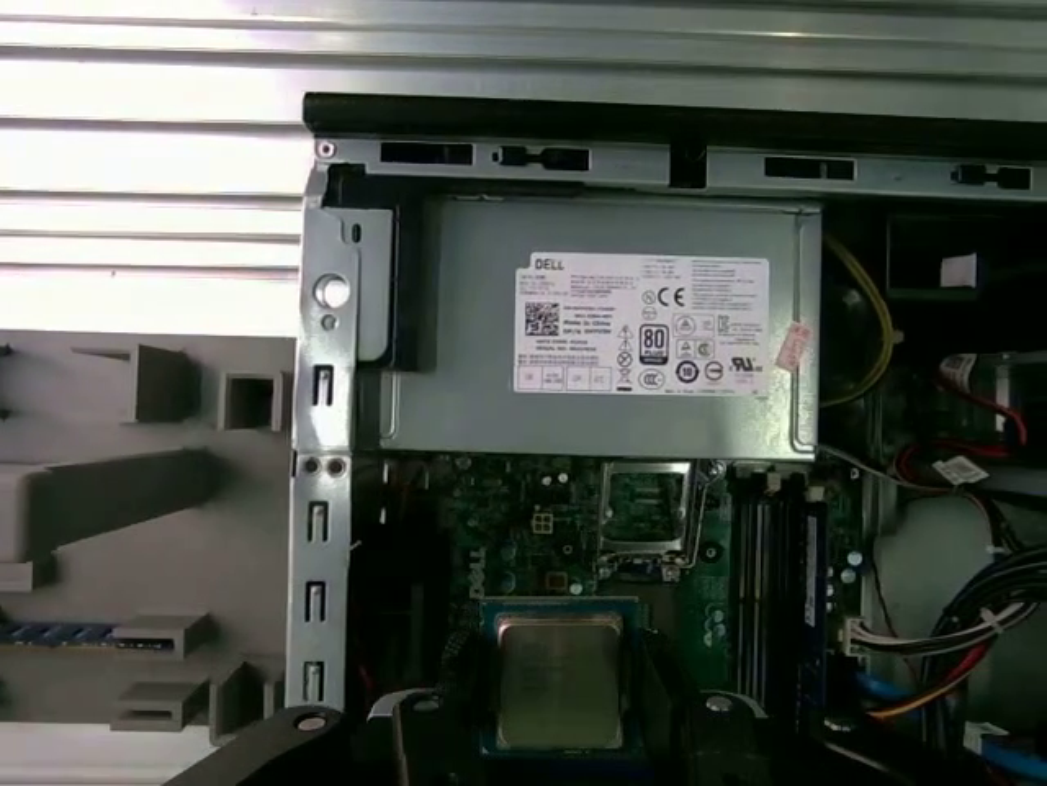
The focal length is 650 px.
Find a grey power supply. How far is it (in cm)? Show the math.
Location: (597, 328)
Edge pixels: (429, 319), (787, 330)
Apparent size = sqrt((787 - 429)^2 + (330 - 319)^2) = 358 px
True size ≈ 10.9 cm
Depth = focal length * true size / apparent size = 650 * 10.9 / 358 = 19.8 cm
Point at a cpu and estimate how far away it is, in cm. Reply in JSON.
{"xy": [557, 678], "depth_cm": 14.8}
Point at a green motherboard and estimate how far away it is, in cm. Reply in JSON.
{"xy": [540, 531], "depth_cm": 33.1}
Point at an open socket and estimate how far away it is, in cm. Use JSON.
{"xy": [647, 510], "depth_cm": 33.5}
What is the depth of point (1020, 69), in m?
0.363
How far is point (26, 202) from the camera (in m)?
0.352
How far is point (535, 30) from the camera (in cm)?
35.9
